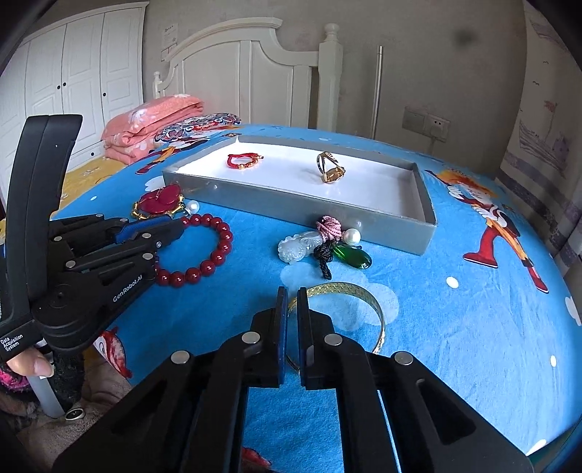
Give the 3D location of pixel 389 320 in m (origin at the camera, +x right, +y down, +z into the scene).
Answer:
(0.060, 0.050, 0.126)

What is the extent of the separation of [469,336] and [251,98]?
1153 mm

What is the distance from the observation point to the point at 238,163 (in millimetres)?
313

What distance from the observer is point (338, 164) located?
0.255 metres

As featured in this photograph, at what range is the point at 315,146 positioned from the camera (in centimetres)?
31.7

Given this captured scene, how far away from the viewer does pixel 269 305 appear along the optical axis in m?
0.135

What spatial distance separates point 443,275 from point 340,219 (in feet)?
0.330

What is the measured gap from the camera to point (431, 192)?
27.8cm

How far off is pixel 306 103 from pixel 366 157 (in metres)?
0.674

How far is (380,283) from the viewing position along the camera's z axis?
149 millimetres

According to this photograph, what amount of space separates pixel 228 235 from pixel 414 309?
0.491ft

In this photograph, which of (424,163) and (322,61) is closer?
(424,163)

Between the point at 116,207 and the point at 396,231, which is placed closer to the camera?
the point at 396,231

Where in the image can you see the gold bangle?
(363, 298)

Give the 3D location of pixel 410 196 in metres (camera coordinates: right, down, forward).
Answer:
(0.145, -0.054, 0.245)

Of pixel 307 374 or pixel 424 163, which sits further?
pixel 424 163

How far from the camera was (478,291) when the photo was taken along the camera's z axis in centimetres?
13.8

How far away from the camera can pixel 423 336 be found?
114 mm
